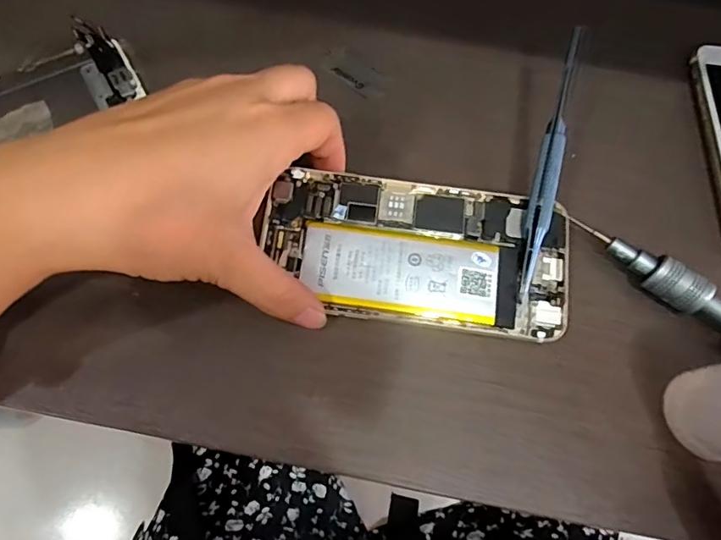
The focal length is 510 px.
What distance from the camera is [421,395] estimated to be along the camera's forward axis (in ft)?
0.697

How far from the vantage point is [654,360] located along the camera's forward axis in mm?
228

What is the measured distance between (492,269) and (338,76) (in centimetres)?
13.6

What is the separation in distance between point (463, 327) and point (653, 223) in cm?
11.4

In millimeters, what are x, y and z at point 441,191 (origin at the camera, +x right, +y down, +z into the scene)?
(38, -37, 240)

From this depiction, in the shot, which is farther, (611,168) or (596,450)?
(611,168)

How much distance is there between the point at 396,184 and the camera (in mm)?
238

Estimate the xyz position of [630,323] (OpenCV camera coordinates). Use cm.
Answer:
(12.1, 2.4, 23.5)

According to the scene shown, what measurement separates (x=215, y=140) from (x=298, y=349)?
95mm

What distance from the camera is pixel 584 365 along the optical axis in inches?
8.82

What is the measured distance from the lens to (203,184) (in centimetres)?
16.1

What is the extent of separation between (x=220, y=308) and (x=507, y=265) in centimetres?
12.9

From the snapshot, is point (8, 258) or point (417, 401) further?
point (417, 401)

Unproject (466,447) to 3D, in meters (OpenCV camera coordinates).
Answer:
(0.043, 0.072, 0.208)

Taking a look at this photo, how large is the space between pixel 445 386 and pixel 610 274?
97mm

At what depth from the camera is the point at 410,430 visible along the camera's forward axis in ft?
0.683

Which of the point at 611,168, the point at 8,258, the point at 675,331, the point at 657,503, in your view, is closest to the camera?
the point at 8,258

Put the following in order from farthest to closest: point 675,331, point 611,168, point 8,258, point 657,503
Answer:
point 611,168 → point 675,331 → point 657,503 → point 8,258

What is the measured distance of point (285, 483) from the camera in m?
0.525

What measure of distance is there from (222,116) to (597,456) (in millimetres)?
196

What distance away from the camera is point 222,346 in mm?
213

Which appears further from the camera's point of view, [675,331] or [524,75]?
[524,75]

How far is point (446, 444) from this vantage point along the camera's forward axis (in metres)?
0.208
